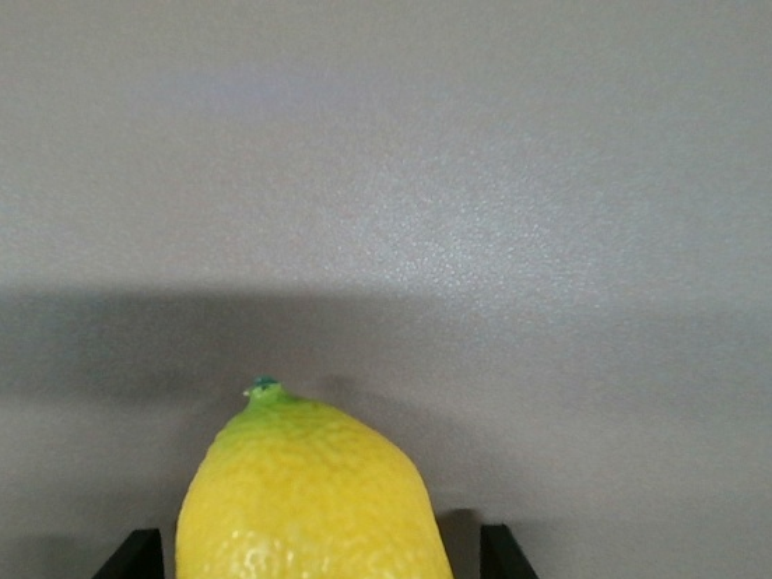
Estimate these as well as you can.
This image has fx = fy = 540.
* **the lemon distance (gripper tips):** 7 cm
